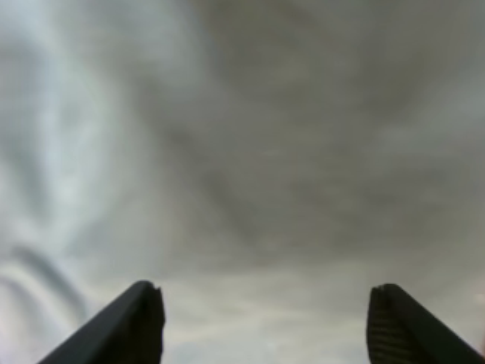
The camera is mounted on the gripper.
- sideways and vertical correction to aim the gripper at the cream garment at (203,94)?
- You'd go 2.0 centimetres left and 1.7 centimetres up.
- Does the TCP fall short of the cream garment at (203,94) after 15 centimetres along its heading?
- No.
